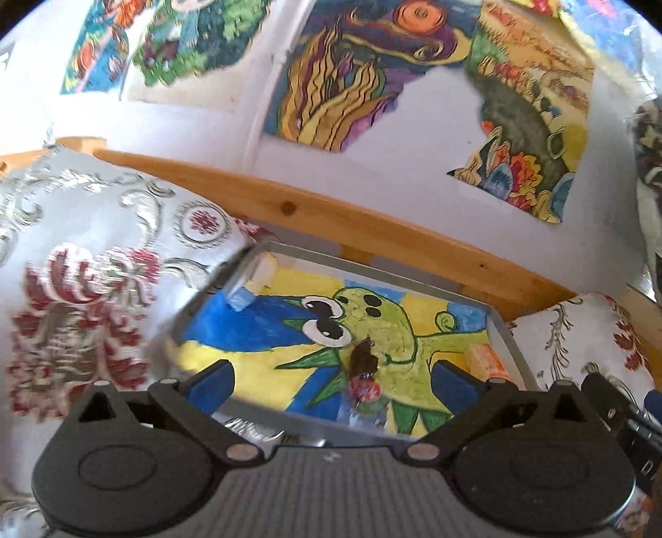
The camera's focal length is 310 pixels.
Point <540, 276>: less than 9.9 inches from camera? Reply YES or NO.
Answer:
NO
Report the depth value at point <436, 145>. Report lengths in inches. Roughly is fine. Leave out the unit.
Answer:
17
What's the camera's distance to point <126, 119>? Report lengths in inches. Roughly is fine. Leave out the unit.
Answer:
17
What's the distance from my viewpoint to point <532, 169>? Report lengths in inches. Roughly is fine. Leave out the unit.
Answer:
16
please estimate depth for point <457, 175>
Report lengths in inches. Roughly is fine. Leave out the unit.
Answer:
17
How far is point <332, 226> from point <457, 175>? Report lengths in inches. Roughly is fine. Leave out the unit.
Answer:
8
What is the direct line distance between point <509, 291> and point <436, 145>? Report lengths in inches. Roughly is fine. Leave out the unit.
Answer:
10
